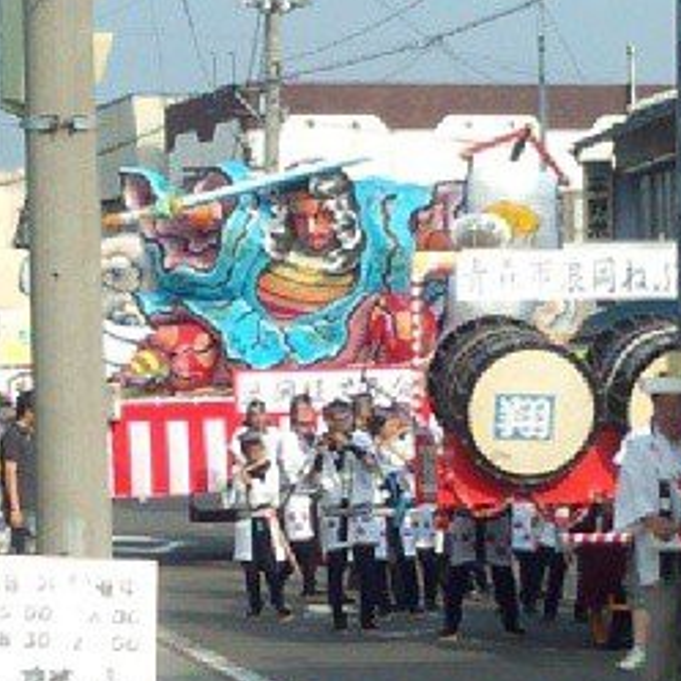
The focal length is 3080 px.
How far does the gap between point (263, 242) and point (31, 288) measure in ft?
87.0

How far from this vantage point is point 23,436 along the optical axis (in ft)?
81.0

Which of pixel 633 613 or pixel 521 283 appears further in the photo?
pixel 521 283

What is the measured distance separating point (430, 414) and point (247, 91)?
49.6 m

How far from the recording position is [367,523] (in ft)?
76.8

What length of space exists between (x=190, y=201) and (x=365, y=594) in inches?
608

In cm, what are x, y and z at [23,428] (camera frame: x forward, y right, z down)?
(2445, -252, 70)

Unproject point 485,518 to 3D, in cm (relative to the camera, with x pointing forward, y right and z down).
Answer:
(2305, 109, 133)

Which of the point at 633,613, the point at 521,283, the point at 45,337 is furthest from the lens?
the point at 521,283

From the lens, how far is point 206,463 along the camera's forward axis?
3309 centimetres

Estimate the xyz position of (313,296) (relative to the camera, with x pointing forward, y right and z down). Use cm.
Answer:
(3858, -34, -55)

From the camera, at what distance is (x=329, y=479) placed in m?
23.8

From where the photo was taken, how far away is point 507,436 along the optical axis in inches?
901

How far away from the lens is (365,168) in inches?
1625

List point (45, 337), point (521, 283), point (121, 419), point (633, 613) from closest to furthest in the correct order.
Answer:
point (45, 337), point (633, 613), point (521, 283), point (121, 419)

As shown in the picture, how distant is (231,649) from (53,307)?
1118cm

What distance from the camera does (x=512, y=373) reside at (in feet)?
75.3

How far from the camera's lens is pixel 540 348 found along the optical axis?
23.0m

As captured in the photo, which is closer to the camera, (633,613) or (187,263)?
(633,613)

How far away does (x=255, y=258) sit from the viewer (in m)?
38.1

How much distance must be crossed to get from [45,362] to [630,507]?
224 inches

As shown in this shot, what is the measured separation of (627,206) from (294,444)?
2173cm

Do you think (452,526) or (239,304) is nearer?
(452,526)
